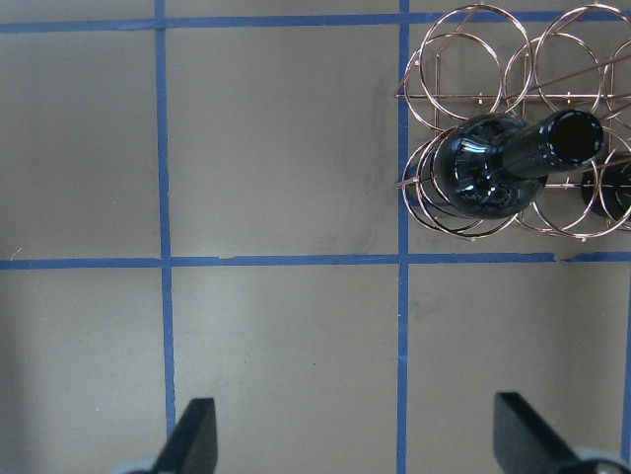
**Question:** Camera-to-pixel x=449, y=170 range? Tell me briefly.
**Answer:** The depth of pixel x=449, y=170 is 30.2 cm.

**Question:** Let me know the depth of pixel x=350, y=372. Tell me briefly.
**Answer:** In this image, the depth of pixel x=350, y=372 is roughly 47.7 cm.

**Question:** What depth does the camera see pixel x=272, y=305 at? Tell me briefly.
**Answer:** The z-distance from the camera to pixel x=272, y=305 is 47.2 cm.

**Question:** Depth estimate for pixel x=597, y=66, please. Tell me briefly.
**Answer:** The distance between the lens and pixel x=597, y=66 is 43.4 cm.

**Question:** How far off is pixel x=53, y=338 from whoever took this picture? Tell me briefly.
**Answer:** In this image, the depth of pixel x=53, y=338 is roughly 47.8 cm.

**Question:** Let me know the depth of pixel x=568, y=326. Tell me briefly.
**Answer:** Pixel x=568, y=326 appears at a camera distance of 47.0 cm.

